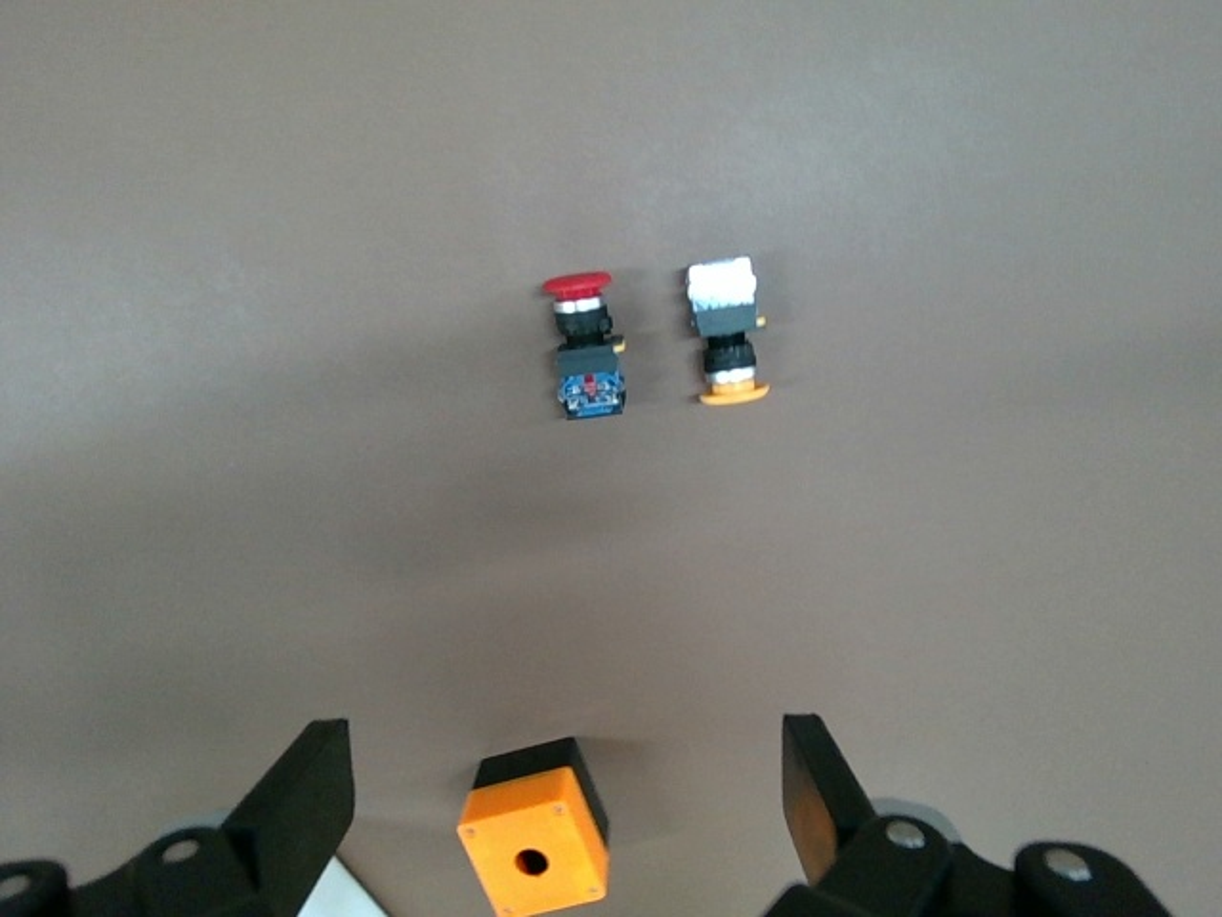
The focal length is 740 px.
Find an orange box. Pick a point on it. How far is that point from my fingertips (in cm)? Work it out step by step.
Where the fingertips would meet: at (566, 730), depth: about 16.4 cm
Orange box: at (537, 828), depth: about 44.9 cm
Ahead = object depth - fingertip depth = 44.9 - 16.4 = 28.5 cm
Right of the fingertips: about -3.7 cm
Down from the fingertips: about 16.4 cm
Distance = sqrt(ahead^2 + right^2 + down^2) = sqrt(28.5^2 + (-3.7)^2 + 16.4^2) = 33.1 cm
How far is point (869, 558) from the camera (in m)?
0.46
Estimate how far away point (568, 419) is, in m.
0.44
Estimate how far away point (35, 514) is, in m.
0.48
